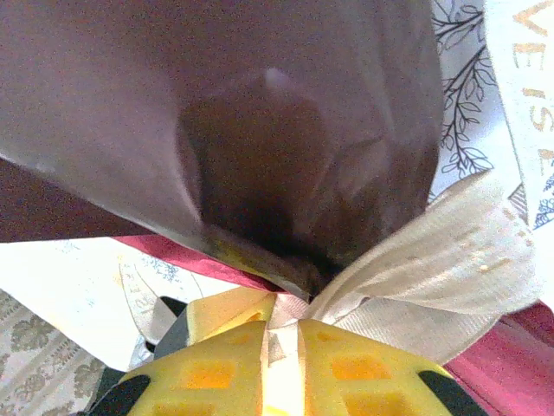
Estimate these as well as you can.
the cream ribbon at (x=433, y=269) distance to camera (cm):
9.7
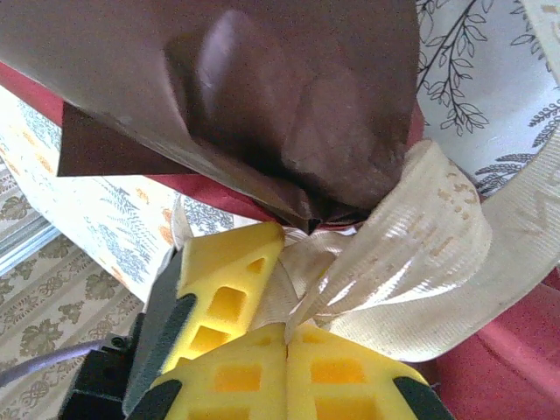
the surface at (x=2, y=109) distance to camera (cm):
40.9
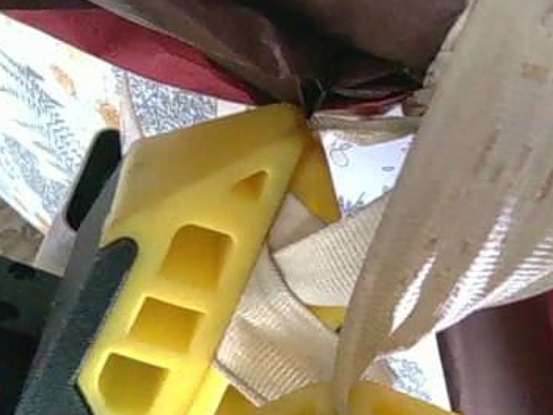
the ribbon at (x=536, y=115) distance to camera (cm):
7.6
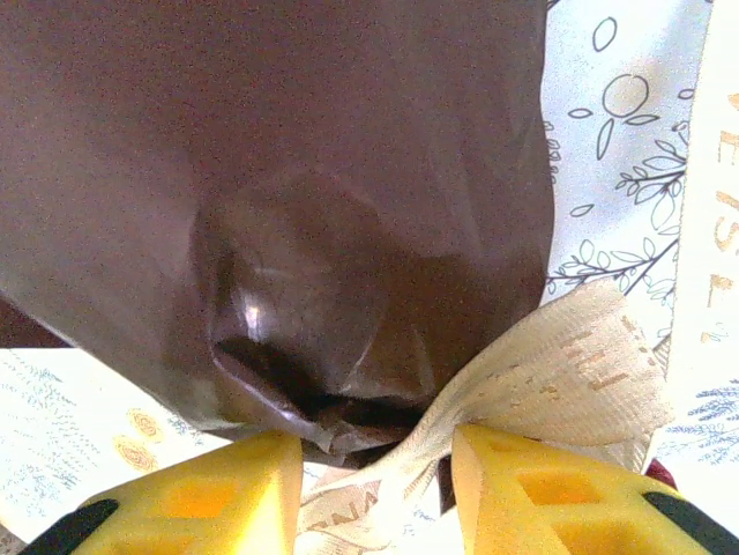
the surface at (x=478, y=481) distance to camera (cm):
7.4
